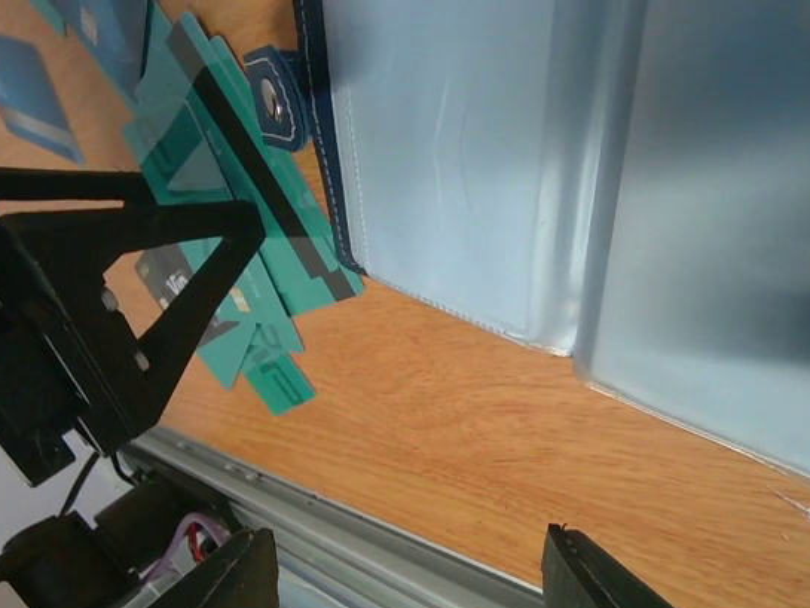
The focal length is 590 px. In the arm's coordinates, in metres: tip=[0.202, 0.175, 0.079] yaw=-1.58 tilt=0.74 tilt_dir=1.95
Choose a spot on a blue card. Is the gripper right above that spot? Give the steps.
Blue card: pixel (9, 63)
Going straight down, the gripper lands at: (585, 371)
Gap right in the image: about -0.300 m
Gap up in the image: about 0.015 m
Image right, in the arm's axes = (cos(yaw), sin(yaw)) = (cos(-1.58), sin(-1.58)) = (-0.009, -1.000)
Image up, in the arm's axes = (-sin(yaw), cos(yaw)) = (1.000, -0.009)
Move = gap right * image right + gap up * image up = -0.300 * (-0.009, -1.000) + 0.015 * (1.000, -0.009) = (0.018, 0.300) m
Goal = tip + move = (0.202, 0.175) + (0.018, 0.300) = (0.220, 0.475) m
Distance to move = sqrt(0.018^2 + 0.300^2) = 0.301 m
Lined up (within 0.02 m)? 0.301 >= 0.02, so no
